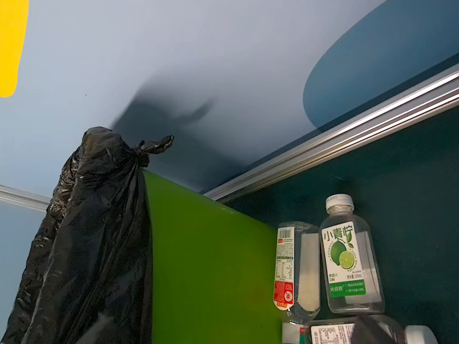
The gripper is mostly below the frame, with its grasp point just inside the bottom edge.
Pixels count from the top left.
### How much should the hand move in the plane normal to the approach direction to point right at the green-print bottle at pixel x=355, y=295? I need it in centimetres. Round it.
17 cm to the right, 20 cm down

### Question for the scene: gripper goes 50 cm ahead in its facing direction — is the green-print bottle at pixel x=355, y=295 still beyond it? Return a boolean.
false

